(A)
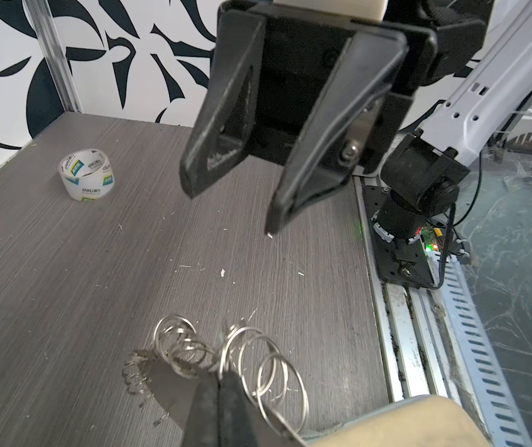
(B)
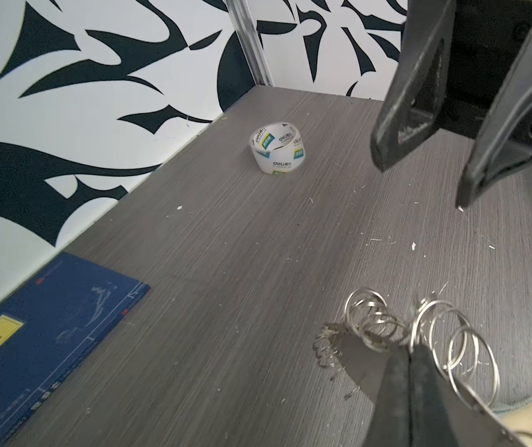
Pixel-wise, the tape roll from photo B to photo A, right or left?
left
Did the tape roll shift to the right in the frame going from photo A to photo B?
yes
